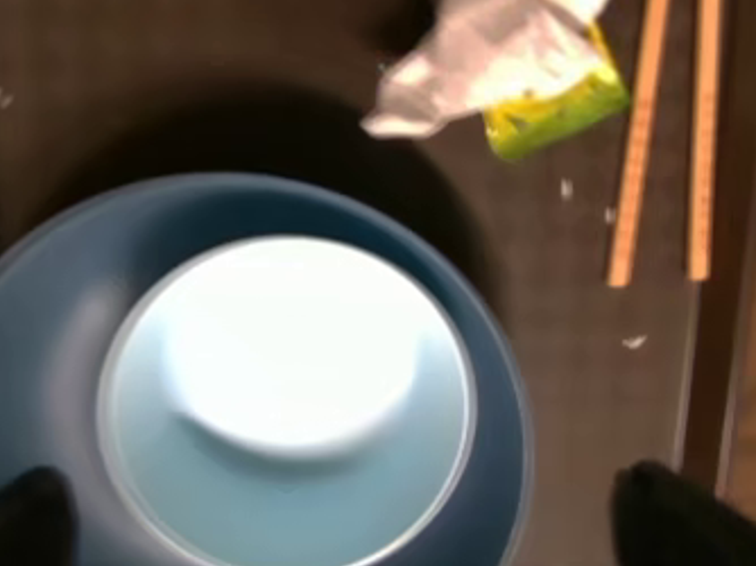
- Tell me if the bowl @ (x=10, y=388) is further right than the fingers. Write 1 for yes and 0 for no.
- 0
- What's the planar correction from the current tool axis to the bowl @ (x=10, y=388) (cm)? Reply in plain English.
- Shift 12.1 centimeters left and 9.2 centimeters down.
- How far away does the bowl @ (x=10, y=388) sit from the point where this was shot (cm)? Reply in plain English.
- I'd say 26.5 centimeters.
